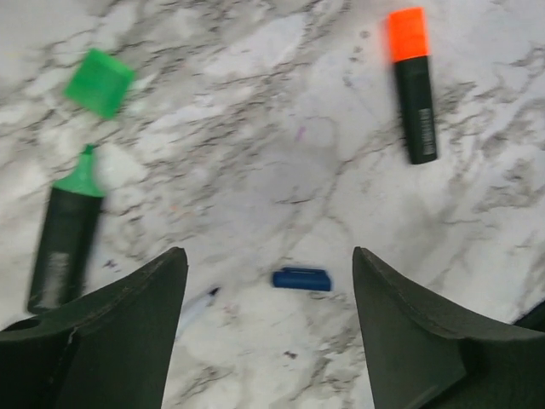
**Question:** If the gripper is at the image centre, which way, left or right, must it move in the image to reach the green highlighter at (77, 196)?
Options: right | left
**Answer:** left

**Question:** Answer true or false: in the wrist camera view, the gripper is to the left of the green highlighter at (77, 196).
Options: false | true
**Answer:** false

